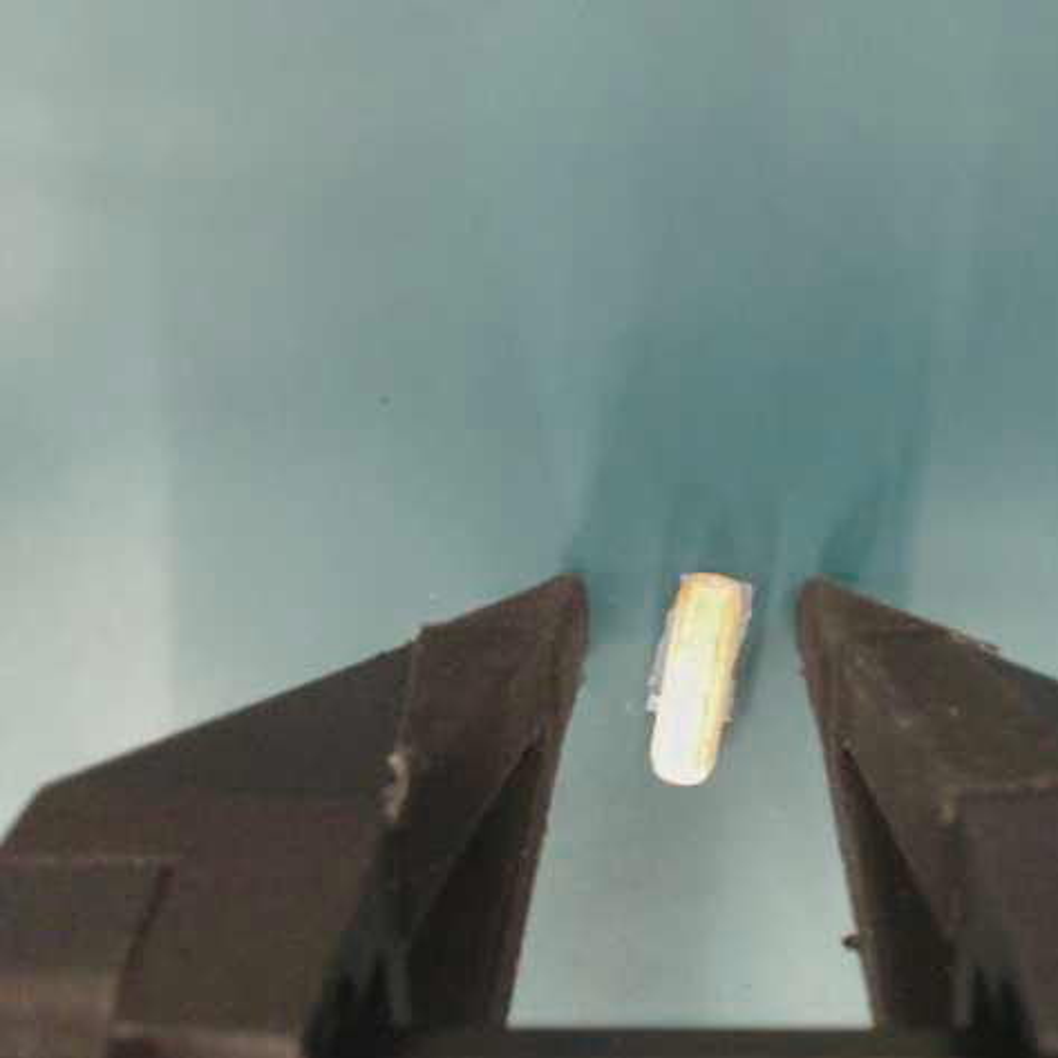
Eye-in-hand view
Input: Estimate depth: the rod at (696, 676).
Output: Roughly 16.2cm.
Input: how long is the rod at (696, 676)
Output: It comes to about 2.5cm.
